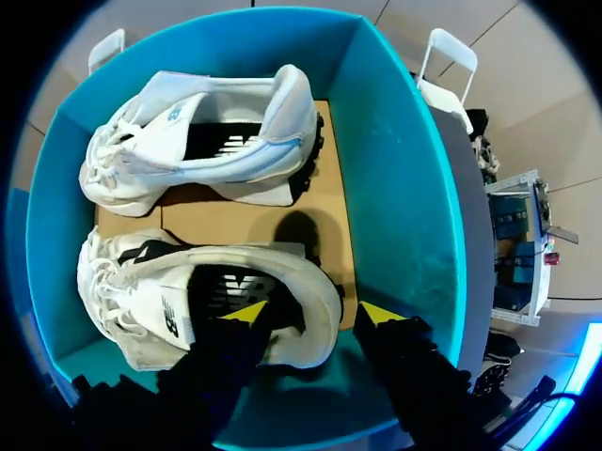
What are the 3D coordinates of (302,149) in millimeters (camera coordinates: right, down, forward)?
(-8, -55, 127)

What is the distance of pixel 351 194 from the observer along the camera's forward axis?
19.6 centimetres

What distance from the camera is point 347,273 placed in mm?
206

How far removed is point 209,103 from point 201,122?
0.028m

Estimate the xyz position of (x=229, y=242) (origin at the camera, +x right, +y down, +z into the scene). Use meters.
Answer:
(-0.086, 0.012, 0.186)

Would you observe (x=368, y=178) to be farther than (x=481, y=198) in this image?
No

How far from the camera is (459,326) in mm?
76

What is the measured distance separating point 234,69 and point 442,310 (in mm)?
265

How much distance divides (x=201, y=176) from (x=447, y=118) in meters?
0.423

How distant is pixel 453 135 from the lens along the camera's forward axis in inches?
10.97

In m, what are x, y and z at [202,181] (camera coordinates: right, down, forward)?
(-0.076, -0.034, 0.117)

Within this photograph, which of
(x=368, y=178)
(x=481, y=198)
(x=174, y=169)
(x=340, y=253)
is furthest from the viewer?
(x=481, y=198)

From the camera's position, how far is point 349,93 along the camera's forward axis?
0.159 meters

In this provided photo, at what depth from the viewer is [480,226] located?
26.5 centimetres

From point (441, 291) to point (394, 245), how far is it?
52mm

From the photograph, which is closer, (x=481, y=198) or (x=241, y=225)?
(x=241, y=225)

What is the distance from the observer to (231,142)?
0.157m

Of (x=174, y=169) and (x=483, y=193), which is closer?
(x=174, y=169)

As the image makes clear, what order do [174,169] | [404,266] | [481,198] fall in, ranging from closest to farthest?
1. [174,169]
2. [404,266]
3. [481,198]

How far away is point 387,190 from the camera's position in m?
0.134

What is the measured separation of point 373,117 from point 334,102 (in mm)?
98

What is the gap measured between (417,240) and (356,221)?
3.53 inches

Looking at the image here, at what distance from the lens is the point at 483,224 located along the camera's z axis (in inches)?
10.58
